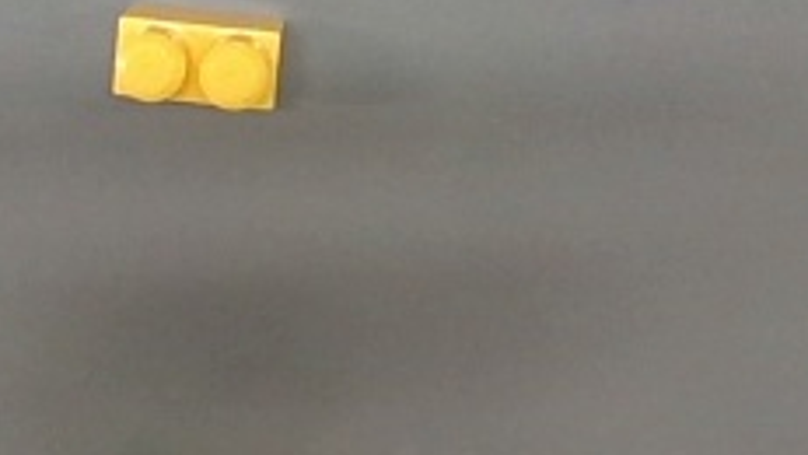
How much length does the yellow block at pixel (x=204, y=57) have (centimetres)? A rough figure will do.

6 cm

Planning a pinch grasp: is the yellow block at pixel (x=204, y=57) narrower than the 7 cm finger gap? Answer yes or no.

yes

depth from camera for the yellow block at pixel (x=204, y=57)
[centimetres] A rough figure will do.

52 cm

